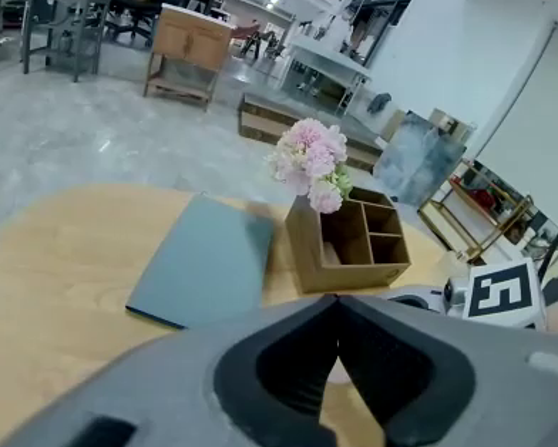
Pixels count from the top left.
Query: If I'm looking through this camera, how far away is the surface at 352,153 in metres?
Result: 2.13m
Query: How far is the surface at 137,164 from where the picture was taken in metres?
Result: 1.10m
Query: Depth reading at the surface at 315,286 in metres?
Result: 0.34m
